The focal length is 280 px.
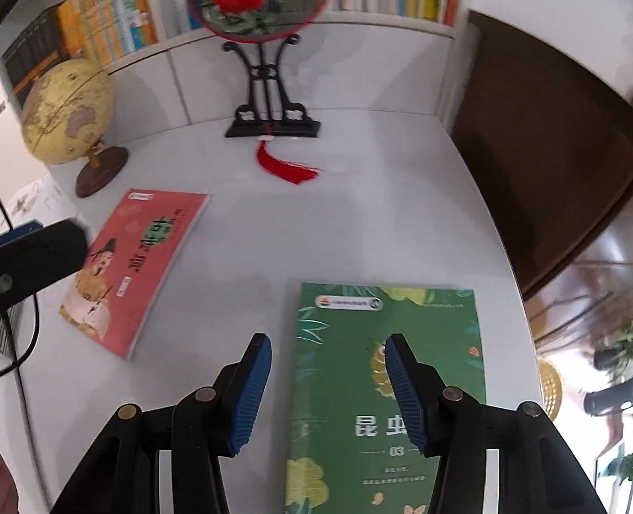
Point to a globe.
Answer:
[68,111]

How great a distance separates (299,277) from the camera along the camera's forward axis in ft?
0.900

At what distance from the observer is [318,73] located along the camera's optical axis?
0.399 metres

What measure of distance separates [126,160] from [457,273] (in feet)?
1.906

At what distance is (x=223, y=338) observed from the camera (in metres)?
0.242

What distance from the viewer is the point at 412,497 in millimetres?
144

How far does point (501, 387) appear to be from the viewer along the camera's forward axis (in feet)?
0.654

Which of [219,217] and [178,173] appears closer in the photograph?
[219,217]

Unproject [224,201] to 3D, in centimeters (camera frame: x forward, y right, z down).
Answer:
(33.7, -11.8, -7.1)

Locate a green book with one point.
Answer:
[345, 379]

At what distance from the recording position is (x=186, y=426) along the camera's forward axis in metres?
0.061

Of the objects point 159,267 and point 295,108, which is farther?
point 295,108

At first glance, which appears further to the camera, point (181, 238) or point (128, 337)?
point (181, 238)

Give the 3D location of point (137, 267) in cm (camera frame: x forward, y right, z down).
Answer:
(28.5, -21.6, 1.0)

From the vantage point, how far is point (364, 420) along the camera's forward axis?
7.21 inches

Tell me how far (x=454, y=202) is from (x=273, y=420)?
0.326m

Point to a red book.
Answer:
(142, 262)

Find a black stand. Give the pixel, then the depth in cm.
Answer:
(269, 100), 37.0 cm

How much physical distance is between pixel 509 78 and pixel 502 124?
0.073 metres

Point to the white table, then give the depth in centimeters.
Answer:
(278, 230), 30.7 centimeters

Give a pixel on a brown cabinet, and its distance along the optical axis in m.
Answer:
[548, 154], 0.212 m

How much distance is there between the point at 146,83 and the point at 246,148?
267 mm

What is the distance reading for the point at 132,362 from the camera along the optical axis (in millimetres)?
226
